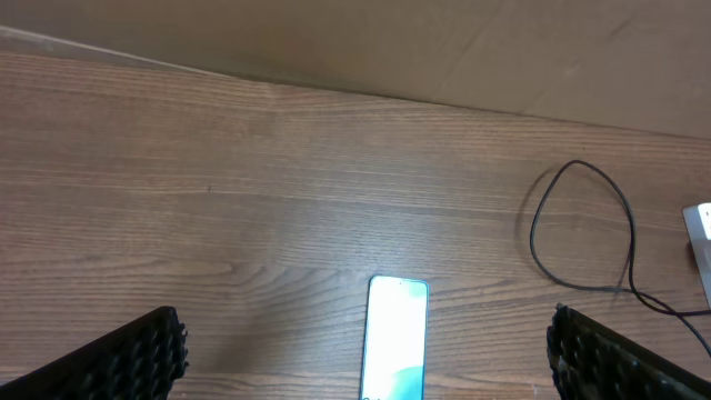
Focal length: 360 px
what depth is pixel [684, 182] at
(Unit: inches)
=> 23.1 inches or so.
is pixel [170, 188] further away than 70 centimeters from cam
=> nope
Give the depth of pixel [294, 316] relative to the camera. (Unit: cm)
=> About 43.5 centimeters.
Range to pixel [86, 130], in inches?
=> Approximately 17.7 inches.
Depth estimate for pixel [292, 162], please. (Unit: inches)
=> The camera is 19.1 inches from pixel [292, 162].
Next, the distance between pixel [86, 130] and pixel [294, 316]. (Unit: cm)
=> Estimated: 35.1 centimeters.
